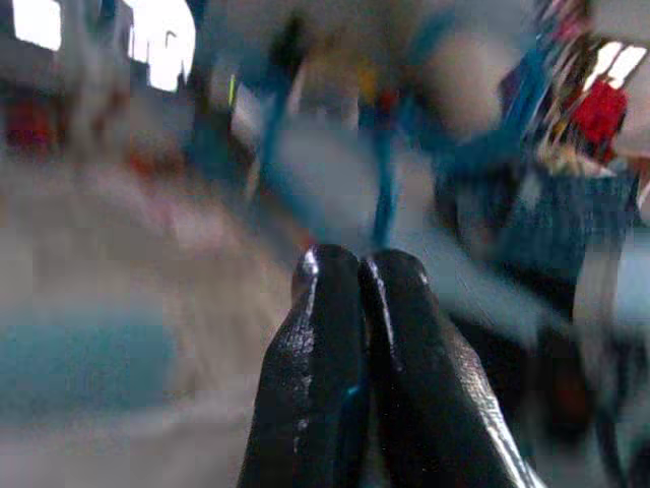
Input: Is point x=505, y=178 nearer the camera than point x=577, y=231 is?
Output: nope
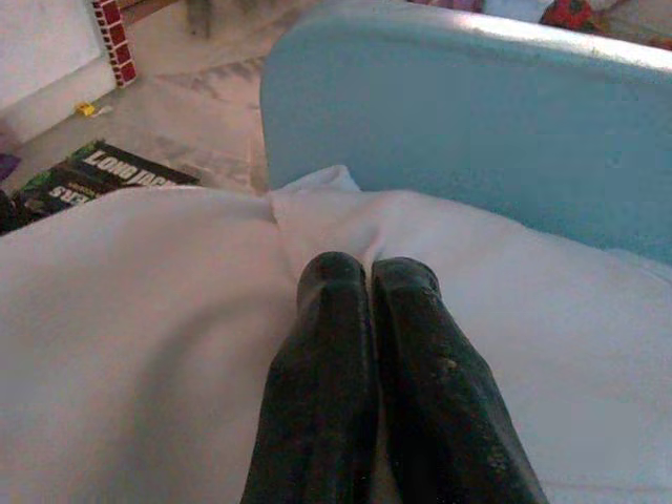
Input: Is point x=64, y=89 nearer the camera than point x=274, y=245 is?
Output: nope
